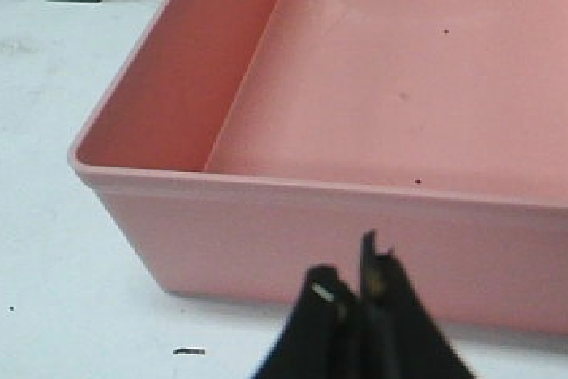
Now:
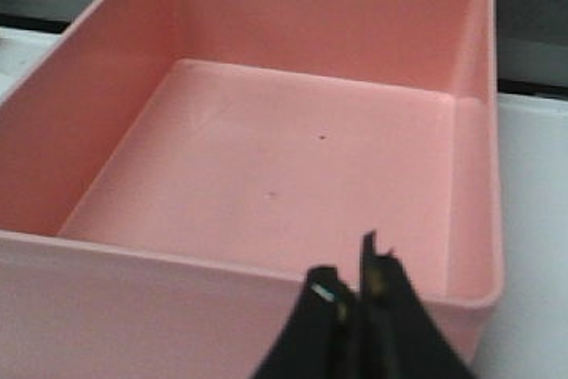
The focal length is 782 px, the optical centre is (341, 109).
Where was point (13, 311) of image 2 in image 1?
[186, 236]
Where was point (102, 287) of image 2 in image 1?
[262, 211]
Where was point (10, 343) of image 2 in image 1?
[187, 262]
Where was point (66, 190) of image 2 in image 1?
[210, 113]
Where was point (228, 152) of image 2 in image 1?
[354, 57]
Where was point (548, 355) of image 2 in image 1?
out of view
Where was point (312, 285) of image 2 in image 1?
on the gripper
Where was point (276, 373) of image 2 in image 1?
on the gripper
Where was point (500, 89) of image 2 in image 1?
out of view
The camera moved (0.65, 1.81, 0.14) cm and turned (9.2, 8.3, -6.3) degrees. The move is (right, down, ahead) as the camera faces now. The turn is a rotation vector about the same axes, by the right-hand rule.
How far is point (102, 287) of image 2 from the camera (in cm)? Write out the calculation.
Same point in image 1: (262, 211)
Lens distortion: small
Without the rotation = (262, 211) rotated by (-9.2, -8.3, 6.3) degrees = (121, 331)
Disparity in y = 331 - 287 = 44 px
Pixels from centre = 331 - 109 = 222 px
Depth = (focal length × move down - pixels from centre × move ahead) / disparity = (782 × 1.81 - 222 × 0.14) / 44 = (1415.42 - 31.08) / 44 = 1384.34 / 44 = 31.5 cm
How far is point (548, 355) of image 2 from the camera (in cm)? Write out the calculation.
Same point in image 1: out of view, so can't triangulate
Depth ≈ 40.1 cm
